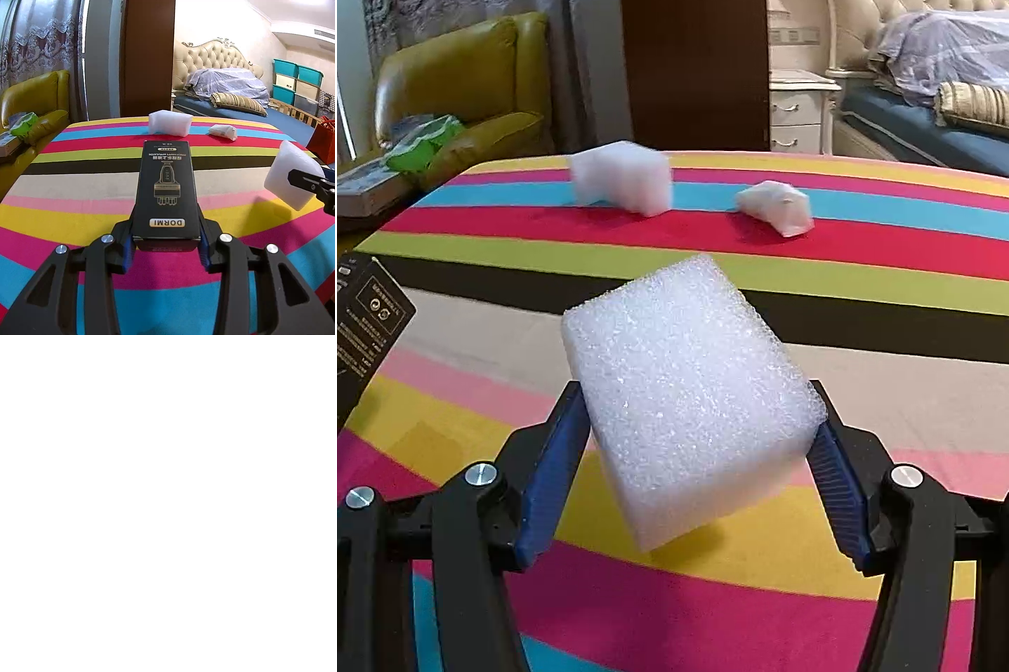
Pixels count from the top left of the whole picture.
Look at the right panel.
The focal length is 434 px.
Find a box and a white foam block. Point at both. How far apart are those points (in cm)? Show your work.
Box: at (340, 341), depth: about 14.6 cm
White foam block: at (683, 397), depth: about 9.9 cm
Offset in the image plane: about 15.8 cm
Depth offset = 14.6 - 9.9 = 4.7 cm
Total distance = sqrt(offset in the image plane^2 + depth offset^2) = sqrt(15.8^2 + 4.7^2) = 16.5 cm
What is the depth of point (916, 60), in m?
1.29
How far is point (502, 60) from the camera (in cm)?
133.9
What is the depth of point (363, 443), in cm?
17.5
